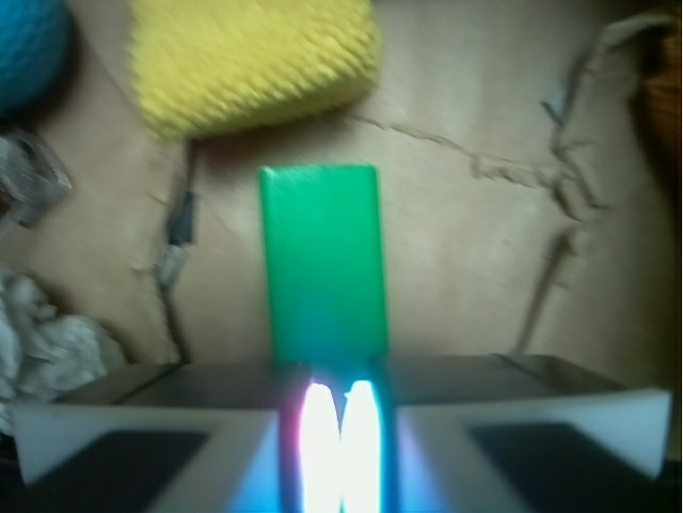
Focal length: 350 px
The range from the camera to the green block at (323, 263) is 8.3 centimetres.
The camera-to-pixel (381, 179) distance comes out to 9.7 centimetres.
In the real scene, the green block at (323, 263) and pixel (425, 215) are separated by 3.5 centimetres, point to point.
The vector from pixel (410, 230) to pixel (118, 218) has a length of 8.0 centimetres.
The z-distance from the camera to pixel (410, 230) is 9.8 centimetres.
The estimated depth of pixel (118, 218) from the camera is 9.3 centimetres.
